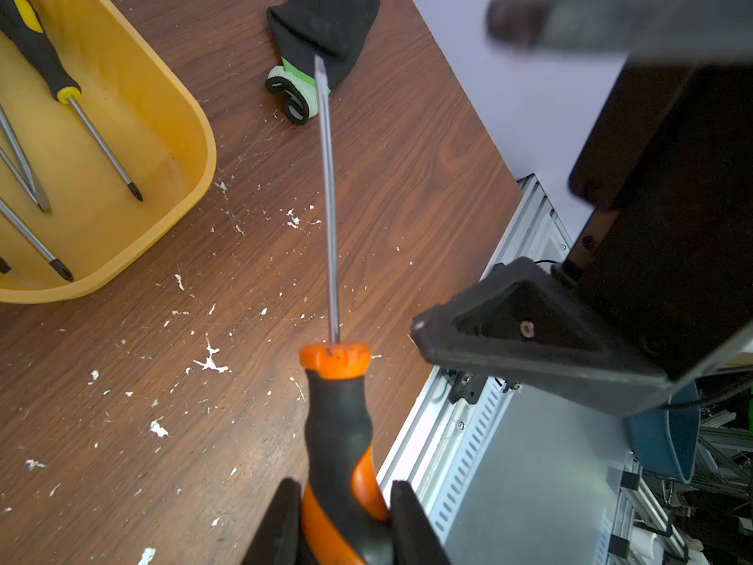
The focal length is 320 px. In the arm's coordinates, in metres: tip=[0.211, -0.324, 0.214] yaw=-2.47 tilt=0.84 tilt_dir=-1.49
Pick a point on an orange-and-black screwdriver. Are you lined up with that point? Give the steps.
Orange-and-black screwdriver: pixel (348, 530)
Where the gripper would land if lowered vertically: (344, 485)
Gap right in the picture ≈ -0.014 m
Gap up in the picture ≈ 0.000 m
Picture right, in the arm's axes = (cos(yaw), sin(yaw)) = (cos(-2.47), sin(-2.47)) = (-0.783, -0.622)
Picture up, in the arm's axes = (-sin(yaw), cos(yaw)) = (0.622, -0.783)
Move = gap right * picture right + gap up * picture up = -0.014 * (-0.783, -0.622) + 0.000 * (0.622, -0.783) = (0.011, 0.009) m
Target = tip + move = (0.211, -0.324) + (0.011, 0.009) = (0.222, -0.315) m
Length of the move = sqrt(0.011^2 + 0.009^2) = 0.014 m
Lined up (within 0.02 m)? 0.014 < 0.02, so yes
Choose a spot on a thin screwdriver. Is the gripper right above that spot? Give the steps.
Thin screwdriver: pixel (15, 16)
Where the gripper would land if lowered vertically: (344, 485)
Gap right in the picture ≈ -0.145 m
Gap up in the picture ≈ 0.242 m
Picture right, in the arm's axes = (cos(yaw), sin(yaw)) = (cos(-2.47), sin(-2.47)) = (-0.783, -0.622)
Picture up, in the arm's axes = (-sin(yaw), cos(yaw)) = (0.622, -0.783)
Move = gap right * picture right + gap up * picture up = -0.145 * (-0.783, -0.622) + 0.242 * (0.622, -0.783) = (0.264, -0.099) m
Target = tip + move = (0.211, -0.324) + (0.264, -0.099) = (0.475, -0.423) m
Length of the move = sqrt(0.264^2 + (-0.099)^2) = 0.282 m
Lined up (within 0.02 m)? 0.282 >= 0.02, so no
